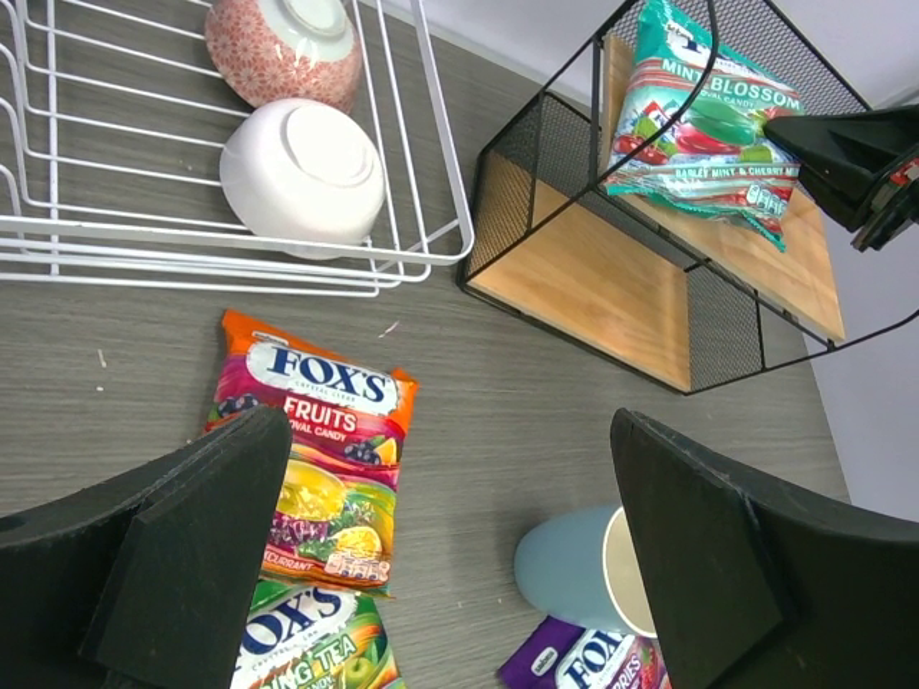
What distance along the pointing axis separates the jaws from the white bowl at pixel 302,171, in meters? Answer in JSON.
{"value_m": 0.215}
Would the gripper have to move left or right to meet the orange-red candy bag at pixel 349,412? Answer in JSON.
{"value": "left"}
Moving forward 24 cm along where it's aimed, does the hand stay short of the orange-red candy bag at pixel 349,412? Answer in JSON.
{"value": false}
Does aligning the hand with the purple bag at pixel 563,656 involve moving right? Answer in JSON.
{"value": true}
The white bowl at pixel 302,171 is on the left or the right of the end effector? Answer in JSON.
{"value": "left"}
